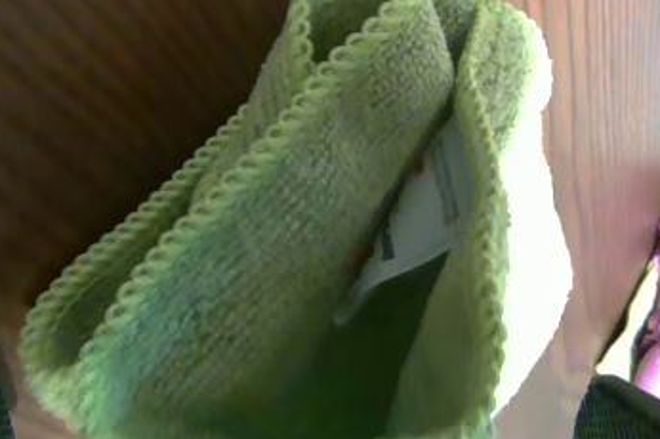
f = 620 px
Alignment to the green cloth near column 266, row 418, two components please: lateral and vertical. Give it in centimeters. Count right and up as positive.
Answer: [-0.1, -0.2]
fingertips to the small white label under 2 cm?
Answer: No
